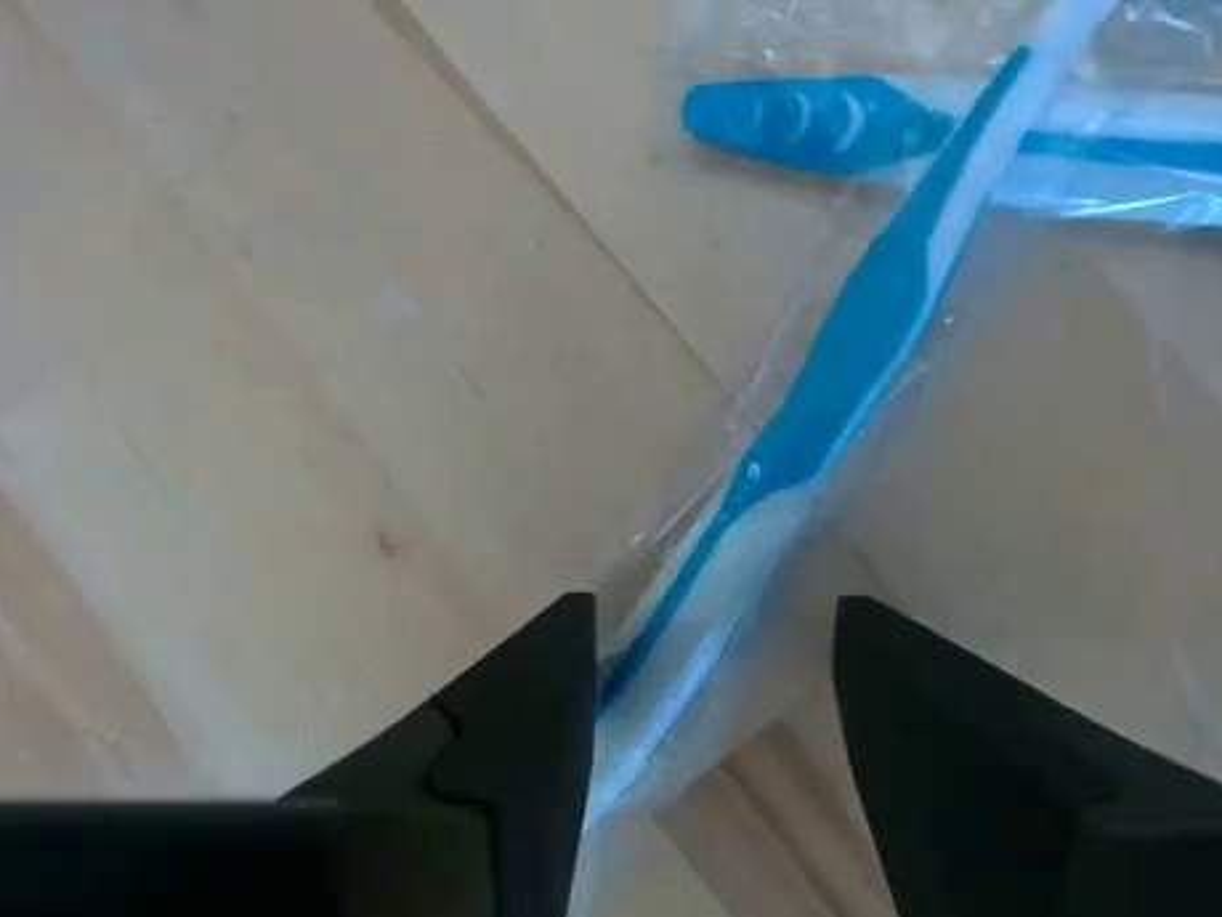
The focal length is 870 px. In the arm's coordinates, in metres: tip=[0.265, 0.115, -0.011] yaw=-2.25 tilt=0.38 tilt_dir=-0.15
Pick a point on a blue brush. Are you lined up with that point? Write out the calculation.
Blue brush: pixel (848, 400)
Where the gripper would land: (719, 626)
Offset right in the picture ≈ 0.016 m
Offset up in the picture ≈ 0.028 m
Picture right, in the arm's axes = (cos(yaw), sin(yaw)) = (cos(-2.25), sin(-2.25)) = (-0.628, -0.778)
Picture up, in the arm's axes = (-sin(yaw), cos(yaw)) = (0.778, -0.628)
Move = offset right × picture right + offset up × picture up = 0.016 × (-0.628, -0.778) + 0.028 × (0.778, -0.628) = (0.012, -0.030) m
Target = tip + move = (0.265, 0.115) + (0.012, -0.030) = (0.277, 0.085) m
Distance to move = √(0.012² + (-0.030)²) = 0.032 m
Lined up (within 0.02 m)? 0.032 ≥ 0.02, so no
